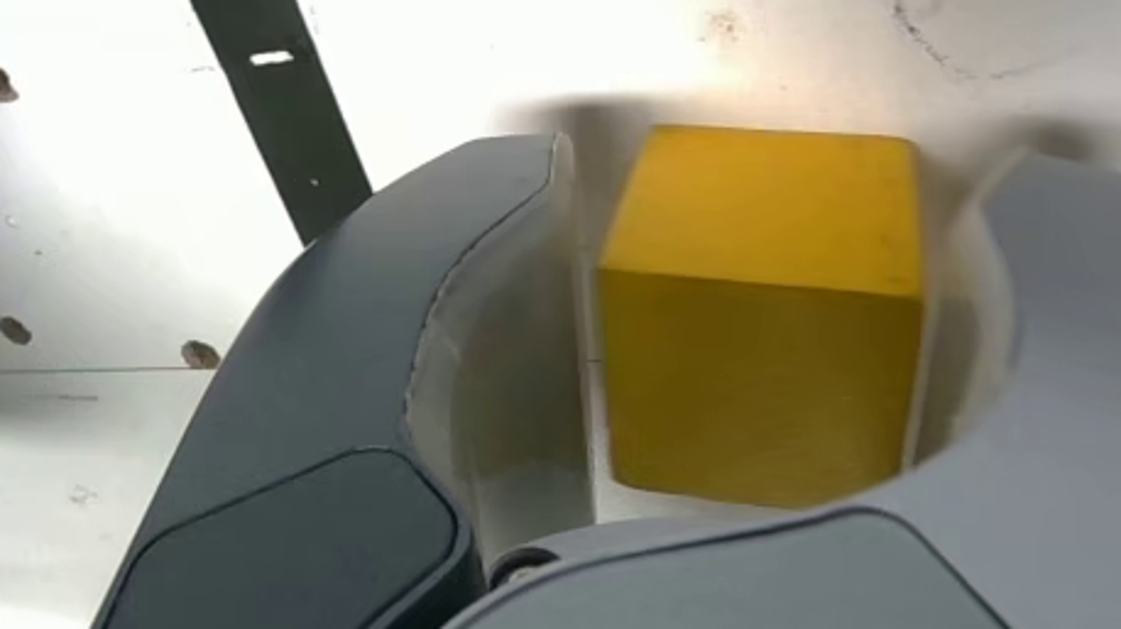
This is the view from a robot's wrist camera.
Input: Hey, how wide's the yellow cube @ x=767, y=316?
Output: 3.9 cm.
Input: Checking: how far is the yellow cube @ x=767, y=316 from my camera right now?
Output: 11.6 cm.
